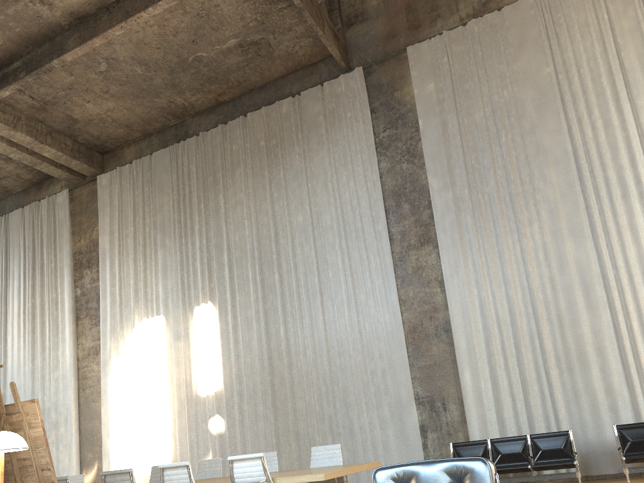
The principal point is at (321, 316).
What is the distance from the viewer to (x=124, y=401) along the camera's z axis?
13.1 metres

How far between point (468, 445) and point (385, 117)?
22.2 ft

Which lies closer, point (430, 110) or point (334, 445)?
point (334, 445)

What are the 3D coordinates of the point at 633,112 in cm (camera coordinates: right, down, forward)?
(522, -342, 926)

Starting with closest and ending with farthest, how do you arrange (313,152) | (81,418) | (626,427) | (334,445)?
(334,445)
(626,427)
(313,152)
(81,418)

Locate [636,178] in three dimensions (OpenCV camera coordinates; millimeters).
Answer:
(5136, -2240, 9018)

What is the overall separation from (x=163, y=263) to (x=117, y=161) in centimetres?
364

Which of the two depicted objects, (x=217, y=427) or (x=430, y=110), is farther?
(x=217, y=427)

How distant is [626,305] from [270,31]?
8567 millimetres

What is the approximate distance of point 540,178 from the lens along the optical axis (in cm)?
970

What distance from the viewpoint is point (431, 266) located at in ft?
34.4

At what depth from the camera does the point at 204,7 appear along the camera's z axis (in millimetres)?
10525

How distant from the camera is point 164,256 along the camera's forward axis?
13.3 m

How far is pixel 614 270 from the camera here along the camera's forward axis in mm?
8979

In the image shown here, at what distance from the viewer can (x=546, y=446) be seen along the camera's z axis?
8.27 meters

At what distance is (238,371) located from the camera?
1181 cm

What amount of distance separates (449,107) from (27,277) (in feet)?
39.4

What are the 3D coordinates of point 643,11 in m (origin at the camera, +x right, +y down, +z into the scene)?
(5.46, -5.17, 9.39)

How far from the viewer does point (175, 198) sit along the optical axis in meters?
13.3

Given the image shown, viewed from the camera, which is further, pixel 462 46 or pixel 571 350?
pixel 462 46

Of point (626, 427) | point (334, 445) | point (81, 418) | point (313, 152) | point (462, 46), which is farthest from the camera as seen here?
point (81, 418)

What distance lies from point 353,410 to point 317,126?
6.10m

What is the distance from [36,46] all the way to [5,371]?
860 cm
